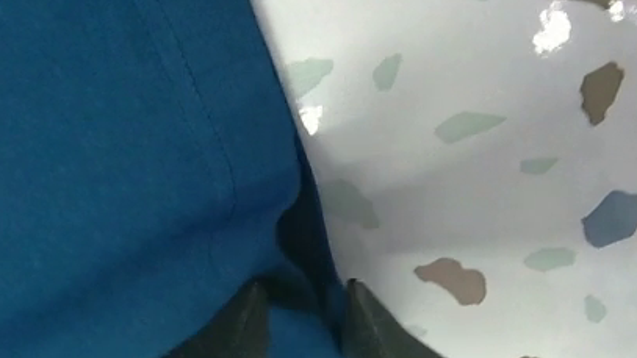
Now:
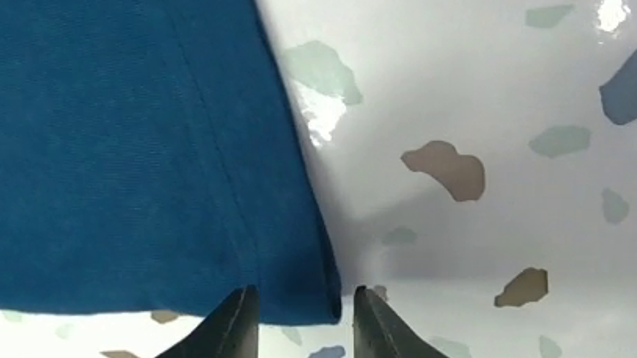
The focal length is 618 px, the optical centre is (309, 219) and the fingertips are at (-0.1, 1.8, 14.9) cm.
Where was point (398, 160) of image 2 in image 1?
[411, 272]
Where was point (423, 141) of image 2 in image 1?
[433, 258]
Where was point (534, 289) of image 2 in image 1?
out of view
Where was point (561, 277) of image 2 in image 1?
out of view
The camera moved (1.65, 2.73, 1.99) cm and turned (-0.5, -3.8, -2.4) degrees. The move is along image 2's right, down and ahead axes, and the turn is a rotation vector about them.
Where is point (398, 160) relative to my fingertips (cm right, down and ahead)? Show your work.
In image 1: (411, 272)
Lens distortion: small
Without the rotation = (411, 272) rotated by (0.5, 3.8, 2.4) degrees = (451, 272)
Disparity in y = 272 − 160 = 112 px
Pixels from centre = 272 − 219 = 53 px
Depth = (focal length × move down − pixels from centre × move ahead) ÷ disparity = (618 × 2.73 − 53 × 1.99) ÷ 112 = (1687.14 − 105.47) ÷ 112 = 1581.67 ÷ 112 = 14.1 cm
Right of the camera = (x − centre x) × depth ÷ focal length = (398 − 309) × 14.1 ÷ 618 = 2.0 cm
Down from the camera = (y − centre y) × depth ÷ focal length = (160 − 219) × 14.1 ÷ 618 = -1.3 cm
From the fingertips = (right, down, depth) − fingertips = (2.0, -1.3, 14.1) − (-0.1, 1.8, 14.9) = (2.1, -3.1, -0.8) cm
Between the fingers? no
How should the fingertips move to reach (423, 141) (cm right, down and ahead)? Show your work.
In image 1: (433, 258)
Lens distortion: small
Without the rotation = (433, 258) rotated by (0.5, 3.8, 2.4) degrees = (475, 259)
Disparity in y = 259 − 141 = 118 px
Pixels from centre = 259 − 219 = 40 px
Depth = (focal length × move down − pixels from centre × move ahead) ÷ disparity = (618 × 2.73 − 40 × 1.99) ÷ 118 = (1687.14 − 79.6) ÷ 118 = 1607.54 ÷ 118 = 13.6 cm
Right of the camera = (x − centre x) × depth ÷ focal length = (423 − 309) × 13.6 ÷ 618 = 2.5 cm
Down from the camera = (y − centre y) × depth ÷ focal length = (141 − 219) × 13.6 ÷ 618 = -1.7 cm
From the fingertips = (right, down, depth) − fingertips = (2.5, -1.7, 13.6) − (-0.1, 1.8, 14.9) = (2.6, -3.5, -1.3) cm
Between the fingers? no
